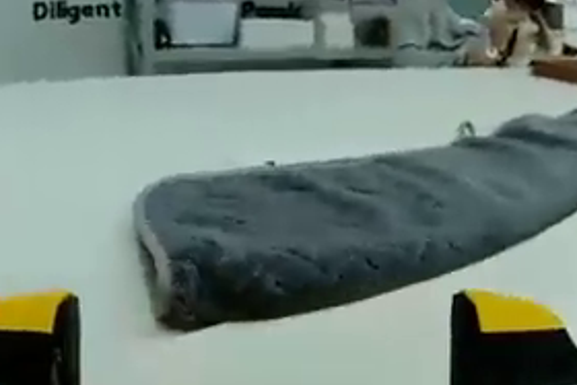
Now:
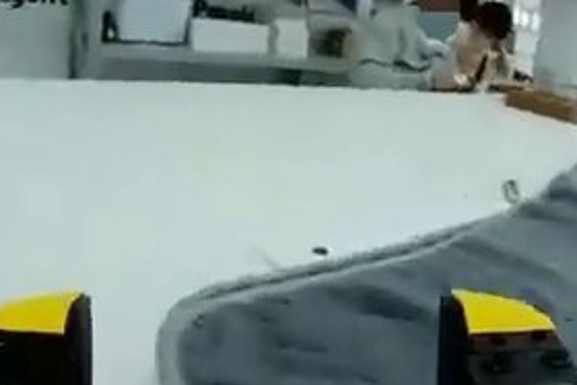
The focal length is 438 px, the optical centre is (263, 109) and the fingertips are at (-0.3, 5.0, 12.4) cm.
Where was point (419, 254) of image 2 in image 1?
[346, 165]
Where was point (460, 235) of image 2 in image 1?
[390, 155]
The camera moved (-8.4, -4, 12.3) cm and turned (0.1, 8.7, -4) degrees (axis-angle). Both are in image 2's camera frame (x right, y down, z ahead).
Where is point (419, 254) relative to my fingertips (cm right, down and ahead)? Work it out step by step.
In image 1: (346, 165)
Lens distortion: too large to triangulate
Estimated depth: about 24.8 cm
Right of the camera: about 9.7 cm
Down from the camera: about 9.0 cm
From the fingertips = (right, down, depth) - fingertips = (9.7, 9.0, 24.8) - (-0.3, 5.0, 12.4) = (10.0, 4.0, 12.4) cm
If I closed now, would that point be between the fingertips? no
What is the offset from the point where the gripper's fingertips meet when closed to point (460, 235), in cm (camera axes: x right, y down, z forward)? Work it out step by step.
In image 1: (390, 155)
Lens distortion: too large to triangulate
Estimated depth: about 28.0 cm
Right of the camera: about 14.1 cm
Down from the camera: about 9.0 cm
From the fingertips = (right, down, depth) - fingertips = (14.1, 9.0, 28.0) - (-0.3, 5.0, 12.4) = (14.4, 4.0, 15.6) cm
If I closed now, would that point be between the fingertips? no
